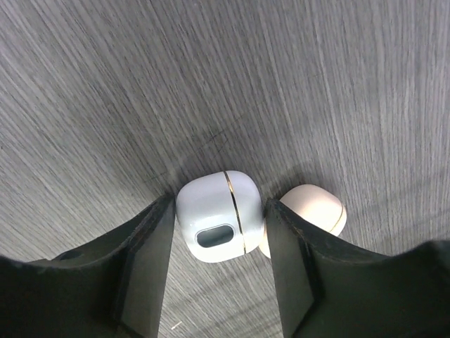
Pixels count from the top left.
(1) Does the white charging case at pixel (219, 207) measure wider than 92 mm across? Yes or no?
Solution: No.
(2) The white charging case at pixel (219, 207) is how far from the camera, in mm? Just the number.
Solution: 135
